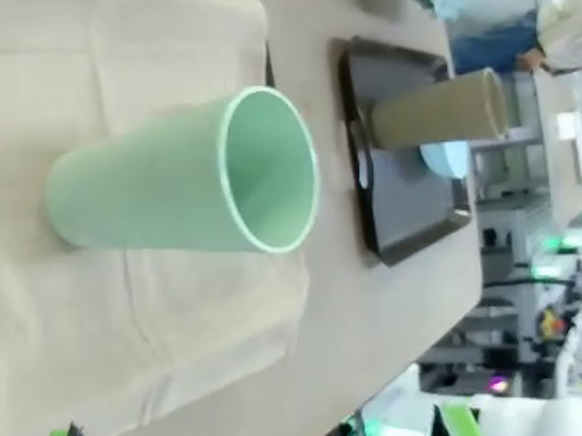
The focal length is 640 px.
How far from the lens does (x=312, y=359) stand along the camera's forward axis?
2.157ft

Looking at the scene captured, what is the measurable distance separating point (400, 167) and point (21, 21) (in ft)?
1.968

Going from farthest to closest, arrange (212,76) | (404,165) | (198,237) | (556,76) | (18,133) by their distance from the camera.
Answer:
(556,76), (404,165), (212,76), (18,133), (198,237)

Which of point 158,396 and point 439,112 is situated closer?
point 158,396

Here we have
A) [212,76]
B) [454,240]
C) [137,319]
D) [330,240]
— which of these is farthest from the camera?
[454,240]

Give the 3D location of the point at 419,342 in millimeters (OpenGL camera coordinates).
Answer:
(189, -179, -905)

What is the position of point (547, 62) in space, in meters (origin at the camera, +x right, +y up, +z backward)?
(1.143, 0.676, -2.606)

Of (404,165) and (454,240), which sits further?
(454,240)

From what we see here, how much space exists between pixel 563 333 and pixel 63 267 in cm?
251.3

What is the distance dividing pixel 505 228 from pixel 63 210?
244.3 centimetres

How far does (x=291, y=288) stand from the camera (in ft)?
1.920

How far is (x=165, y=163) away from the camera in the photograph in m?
0.308

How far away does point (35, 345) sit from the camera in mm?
372

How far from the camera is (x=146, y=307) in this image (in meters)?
0.452

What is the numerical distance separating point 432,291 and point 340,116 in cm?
34.7

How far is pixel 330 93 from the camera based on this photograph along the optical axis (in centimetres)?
73.2

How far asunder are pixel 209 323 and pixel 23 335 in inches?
6.57

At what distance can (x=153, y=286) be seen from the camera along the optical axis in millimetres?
462

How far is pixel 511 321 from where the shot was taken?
286.8 cm

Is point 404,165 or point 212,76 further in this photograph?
point 404,165

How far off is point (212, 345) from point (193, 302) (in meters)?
0.038

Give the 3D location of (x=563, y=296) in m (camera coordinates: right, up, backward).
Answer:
(1.167, -0.331, -2.540)

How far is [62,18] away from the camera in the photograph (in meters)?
0.405
